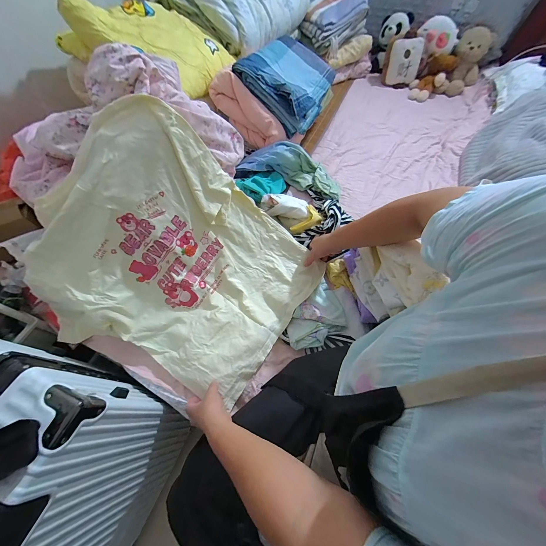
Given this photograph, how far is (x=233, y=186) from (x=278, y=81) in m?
0.43

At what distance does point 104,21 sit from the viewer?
23.96 inches

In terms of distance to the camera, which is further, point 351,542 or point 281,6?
point 281,6

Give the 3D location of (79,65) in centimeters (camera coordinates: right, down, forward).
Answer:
(-57.4, -61.5, 69.0)

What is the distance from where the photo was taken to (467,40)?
1.14m

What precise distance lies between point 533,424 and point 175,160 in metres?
0.61

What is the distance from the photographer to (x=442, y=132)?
106.8 cm

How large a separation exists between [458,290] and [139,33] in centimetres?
95.8

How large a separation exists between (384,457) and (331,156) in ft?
3.25

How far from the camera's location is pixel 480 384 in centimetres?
18.1

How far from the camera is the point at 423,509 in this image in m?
0.17

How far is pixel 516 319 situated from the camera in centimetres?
17.8

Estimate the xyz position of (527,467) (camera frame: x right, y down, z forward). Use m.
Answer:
(0.164, 0.126, 0.150)

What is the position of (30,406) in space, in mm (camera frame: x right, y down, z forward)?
(-319, 175, 306)

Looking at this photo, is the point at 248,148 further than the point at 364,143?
No

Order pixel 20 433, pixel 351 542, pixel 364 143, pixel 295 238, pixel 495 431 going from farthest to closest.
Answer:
pixel 364 143
pixel 295 238
pixel 20 433
pixel 351 542
pixel 495 431

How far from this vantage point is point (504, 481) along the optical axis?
0.15 metres

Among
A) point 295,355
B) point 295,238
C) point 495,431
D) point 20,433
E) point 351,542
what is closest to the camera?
point 495,431

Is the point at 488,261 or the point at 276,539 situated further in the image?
the point at 276,539

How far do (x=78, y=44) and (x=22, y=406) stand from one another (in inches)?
34.15

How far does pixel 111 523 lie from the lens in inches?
19.57

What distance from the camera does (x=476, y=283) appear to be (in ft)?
0.70

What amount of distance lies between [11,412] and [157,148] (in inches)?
18.80
